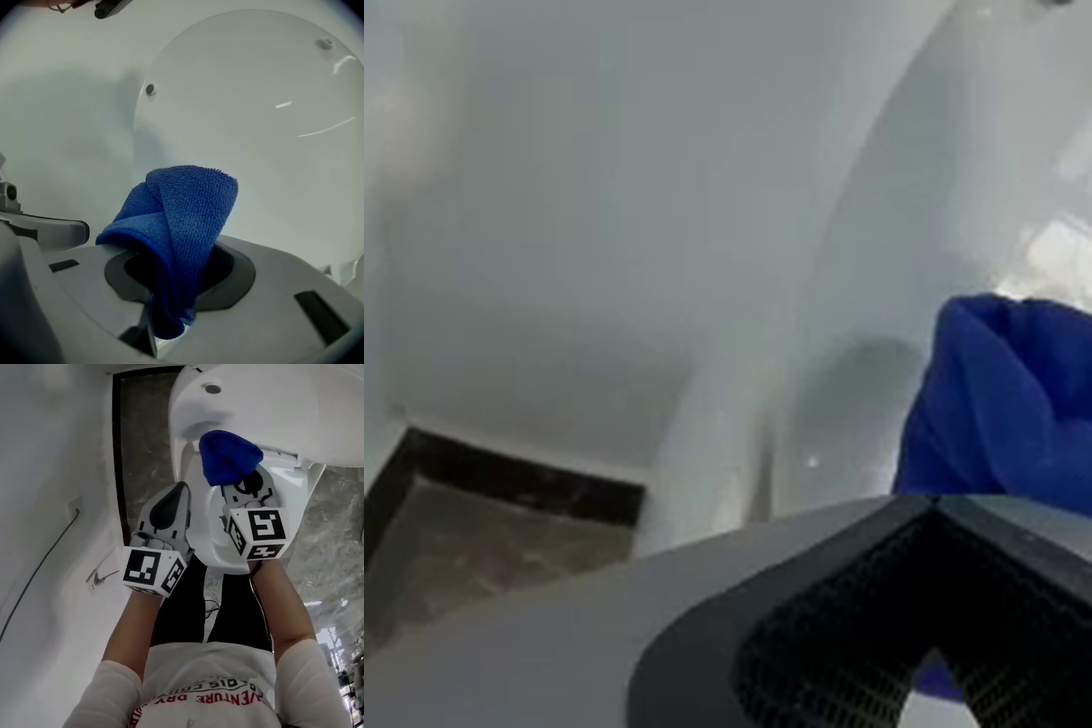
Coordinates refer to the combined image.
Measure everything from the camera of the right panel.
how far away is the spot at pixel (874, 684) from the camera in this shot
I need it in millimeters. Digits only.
96
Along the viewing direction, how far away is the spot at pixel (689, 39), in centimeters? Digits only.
43
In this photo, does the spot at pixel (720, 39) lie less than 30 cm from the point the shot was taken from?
Nope.
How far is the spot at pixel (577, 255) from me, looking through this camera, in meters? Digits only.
0.56
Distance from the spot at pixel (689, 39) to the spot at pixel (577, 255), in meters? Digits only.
0.25
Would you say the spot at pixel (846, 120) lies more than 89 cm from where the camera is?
Nope.
